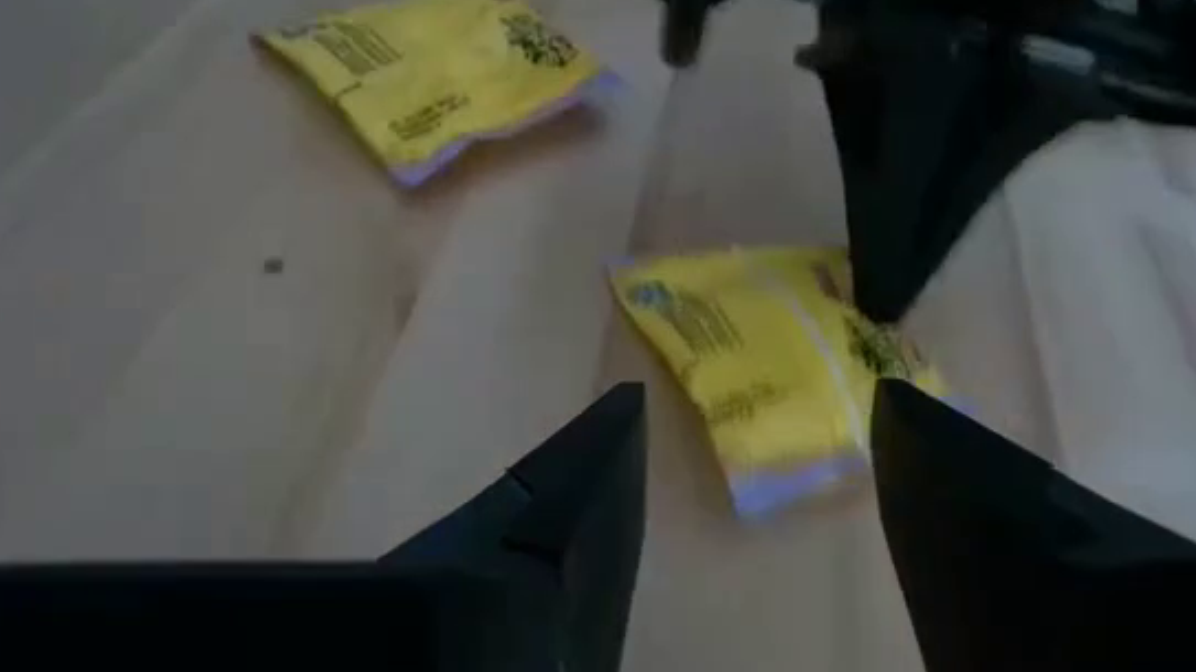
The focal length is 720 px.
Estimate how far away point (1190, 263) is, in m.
0.29
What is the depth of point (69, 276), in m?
0.15
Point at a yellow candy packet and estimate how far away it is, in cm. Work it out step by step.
Pixel: (780, 358)
Edges: (729, 250), (856, 474)
Size in pixels = sqrt((856 - 729)^2 + (474 - 250)^2) = 257 px
Real size ≈ 6.9 cm
Depth = focal length * real size / size in pixels = 720 * 6.9 / 257 = 19.3 cm
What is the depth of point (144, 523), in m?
0.13
